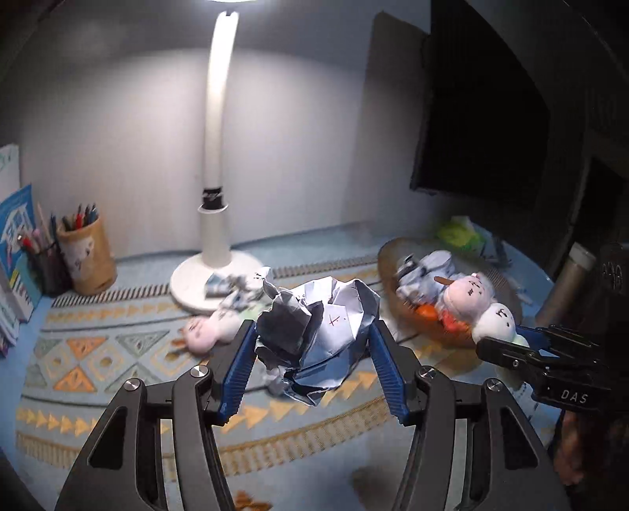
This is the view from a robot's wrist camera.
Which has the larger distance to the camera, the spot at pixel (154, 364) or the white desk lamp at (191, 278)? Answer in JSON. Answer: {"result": "white desk lamp at (191, 278)"}
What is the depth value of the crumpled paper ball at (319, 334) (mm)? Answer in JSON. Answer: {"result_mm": 101}
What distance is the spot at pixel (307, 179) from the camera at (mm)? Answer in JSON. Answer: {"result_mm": 449}
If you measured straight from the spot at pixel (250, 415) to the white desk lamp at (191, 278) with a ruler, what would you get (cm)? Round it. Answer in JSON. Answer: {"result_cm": 23}
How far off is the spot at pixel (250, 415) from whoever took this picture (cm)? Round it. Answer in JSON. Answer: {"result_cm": 20}
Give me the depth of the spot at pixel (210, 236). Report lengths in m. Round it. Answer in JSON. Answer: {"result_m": 0.35}
